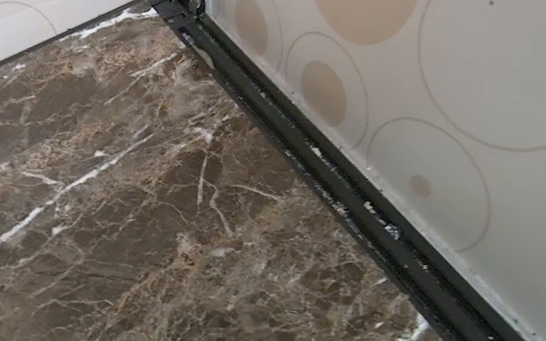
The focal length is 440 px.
Depth of the spot at pixel <270, 11> from the viewer?
Answer:
17.3in
Pick the farther one: the spot at pixel <28, 224> or the spot at pixel <361, 171>.
Answer:
the spot at pixel <361, 171>
Which sits further from the lens, the spot at pixel <432, 179> or the spot at pixel <523, 101>?
Answer:
the spot at pixel <432, 179>
Check whether the distance from the camera to the spot at pixel <228, 67> is below 7.9in.
Answer:
no
